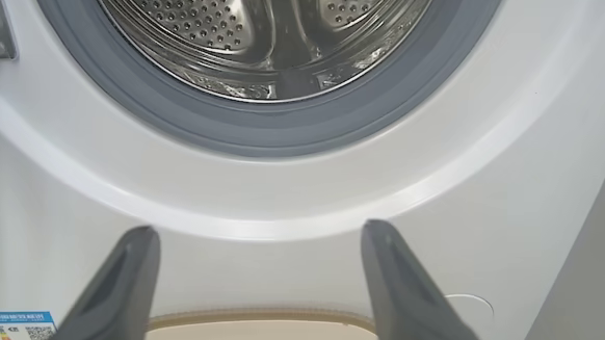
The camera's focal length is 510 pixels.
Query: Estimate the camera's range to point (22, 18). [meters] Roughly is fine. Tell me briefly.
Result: Point (22, 18) lies at roughly 0.32 meters from the camera.
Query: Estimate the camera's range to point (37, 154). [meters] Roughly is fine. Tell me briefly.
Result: Point (37, 154) lies at roughly 0.37 meters from the camera.
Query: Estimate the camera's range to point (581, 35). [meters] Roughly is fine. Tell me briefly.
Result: Point (581, 35) lies at roughly 0.37 meters from the camera.
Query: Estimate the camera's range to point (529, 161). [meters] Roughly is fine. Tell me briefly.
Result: Point (529, 161) lies at roughly 0.43 meters from the camera.
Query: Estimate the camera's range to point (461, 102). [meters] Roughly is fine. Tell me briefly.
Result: Point (461, 102) lies at roughly 0.41 meters from the camera.
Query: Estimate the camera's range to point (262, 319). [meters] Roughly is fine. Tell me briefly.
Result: Point (262, 319) lies at roughly 0.49 meters from the camera.
